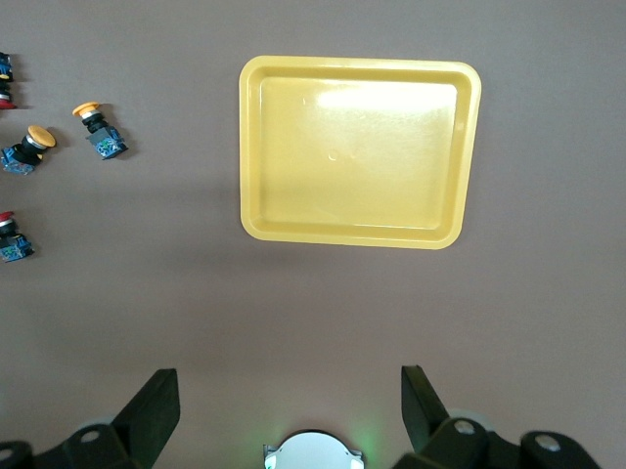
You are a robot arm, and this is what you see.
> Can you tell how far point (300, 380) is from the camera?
It's 0.671 m away.
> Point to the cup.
I can't tell, because I don't see any cup.
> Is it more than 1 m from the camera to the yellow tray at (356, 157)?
nope
